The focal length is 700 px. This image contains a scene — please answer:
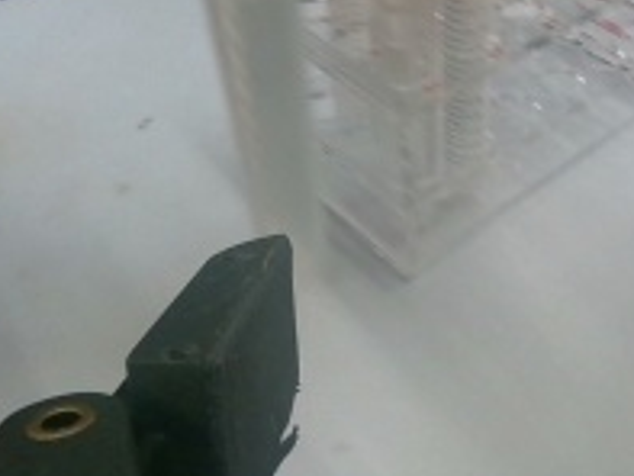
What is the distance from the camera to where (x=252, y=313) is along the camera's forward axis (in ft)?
0.28

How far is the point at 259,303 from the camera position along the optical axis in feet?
0.29

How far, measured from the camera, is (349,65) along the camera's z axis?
0.697 ft

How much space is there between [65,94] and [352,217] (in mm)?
165

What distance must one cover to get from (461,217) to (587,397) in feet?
0.28

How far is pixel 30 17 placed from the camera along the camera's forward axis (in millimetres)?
400

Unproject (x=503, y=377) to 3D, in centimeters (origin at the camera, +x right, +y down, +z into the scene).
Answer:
(5.8, 4.4, 21.1)

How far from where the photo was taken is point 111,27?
38.3cm

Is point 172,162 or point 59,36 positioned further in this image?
point 59,36

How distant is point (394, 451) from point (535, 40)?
5.25 inches

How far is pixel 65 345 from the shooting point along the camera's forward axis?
0.25m

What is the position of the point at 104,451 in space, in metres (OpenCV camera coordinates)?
(-0.020, 0.020, 0.068)

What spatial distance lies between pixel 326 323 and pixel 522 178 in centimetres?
9.6

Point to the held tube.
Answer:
[252, 69]

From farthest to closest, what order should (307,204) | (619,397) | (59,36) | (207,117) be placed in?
(59,36) > (207,117) > (307,204) > (619,397)

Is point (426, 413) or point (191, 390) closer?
point (191, 390)

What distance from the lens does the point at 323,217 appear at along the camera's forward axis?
0.884ft

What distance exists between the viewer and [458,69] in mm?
212
